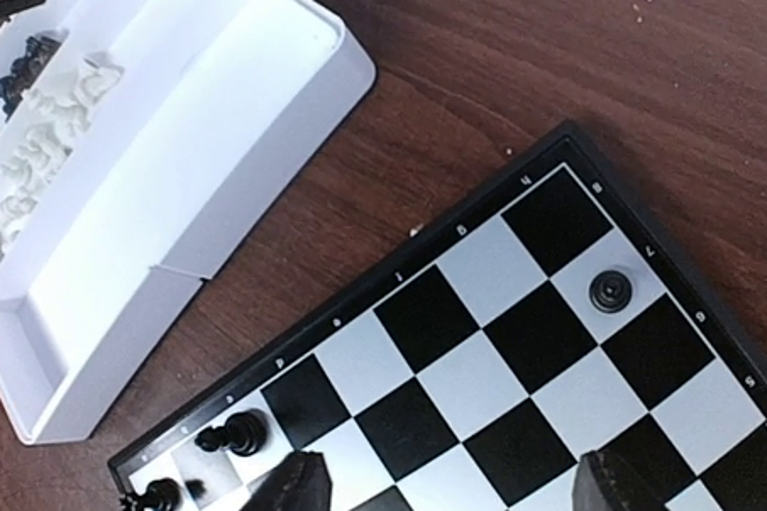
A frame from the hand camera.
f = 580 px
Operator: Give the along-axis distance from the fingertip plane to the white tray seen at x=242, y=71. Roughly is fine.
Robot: 9 in
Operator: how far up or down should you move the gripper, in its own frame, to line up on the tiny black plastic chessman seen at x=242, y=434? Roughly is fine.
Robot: down: 4 in
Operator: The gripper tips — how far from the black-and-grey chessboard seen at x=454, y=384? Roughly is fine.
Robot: 5 in
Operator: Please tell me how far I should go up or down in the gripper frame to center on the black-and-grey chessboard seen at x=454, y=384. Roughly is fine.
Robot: down: 3 in
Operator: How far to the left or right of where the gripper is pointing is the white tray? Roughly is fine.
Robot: left: 4 in
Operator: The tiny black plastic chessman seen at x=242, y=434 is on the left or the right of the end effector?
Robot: left
